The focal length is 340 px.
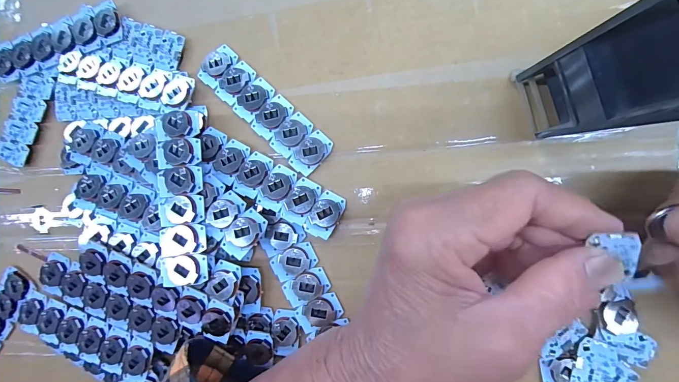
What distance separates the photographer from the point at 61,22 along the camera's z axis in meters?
0.243

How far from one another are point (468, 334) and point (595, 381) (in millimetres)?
122

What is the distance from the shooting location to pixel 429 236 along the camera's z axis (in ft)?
0.411

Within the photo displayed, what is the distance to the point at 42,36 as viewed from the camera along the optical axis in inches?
9.70

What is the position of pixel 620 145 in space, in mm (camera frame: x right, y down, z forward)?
(160, -26, 194)

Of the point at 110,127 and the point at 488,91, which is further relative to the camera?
the point at 110,127

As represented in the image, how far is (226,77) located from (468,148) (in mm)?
167

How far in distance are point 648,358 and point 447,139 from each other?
161 mm

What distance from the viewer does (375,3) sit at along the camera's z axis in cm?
21.9

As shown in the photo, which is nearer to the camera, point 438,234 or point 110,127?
point 438,234

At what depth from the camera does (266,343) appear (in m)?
0.215

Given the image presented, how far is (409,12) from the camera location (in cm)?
21.6

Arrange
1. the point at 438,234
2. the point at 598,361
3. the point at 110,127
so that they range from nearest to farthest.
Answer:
the point at 438,234
the point at 598,361
the point at 110,127

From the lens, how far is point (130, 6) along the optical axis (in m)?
0.239

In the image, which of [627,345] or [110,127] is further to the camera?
[110,127]

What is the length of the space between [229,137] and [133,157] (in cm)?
6.4

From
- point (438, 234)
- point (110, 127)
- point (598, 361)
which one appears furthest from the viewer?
point (110, 127)

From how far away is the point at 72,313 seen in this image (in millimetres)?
230

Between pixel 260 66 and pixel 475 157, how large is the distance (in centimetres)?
15.4

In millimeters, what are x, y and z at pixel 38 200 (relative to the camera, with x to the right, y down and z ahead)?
(-230, 7, 255)

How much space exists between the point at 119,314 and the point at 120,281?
2.6cm

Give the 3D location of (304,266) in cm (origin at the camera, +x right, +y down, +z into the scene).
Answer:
(-2.3, 4.9, 21.8)

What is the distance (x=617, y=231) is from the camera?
137 millimetres
